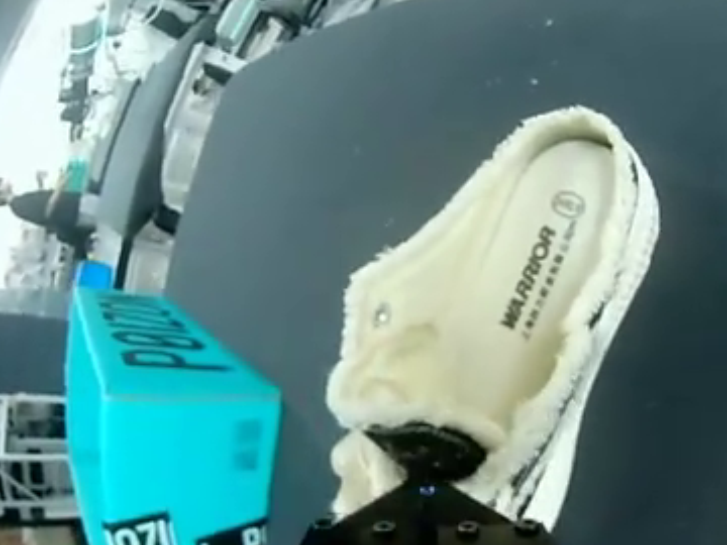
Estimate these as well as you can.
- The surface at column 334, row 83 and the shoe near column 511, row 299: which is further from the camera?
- the surface at column 334, row 83
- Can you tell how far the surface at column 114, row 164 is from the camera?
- 66.2 inches
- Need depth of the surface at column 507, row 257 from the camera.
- 7.4 inches
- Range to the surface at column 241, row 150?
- 20.4 inches
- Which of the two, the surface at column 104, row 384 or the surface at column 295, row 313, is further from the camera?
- the surface at column 295, row 313
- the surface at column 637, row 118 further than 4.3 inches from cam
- yep
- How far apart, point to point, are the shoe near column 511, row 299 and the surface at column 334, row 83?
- 12.1 inches
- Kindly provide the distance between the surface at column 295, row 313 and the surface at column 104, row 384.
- 6.6 inches
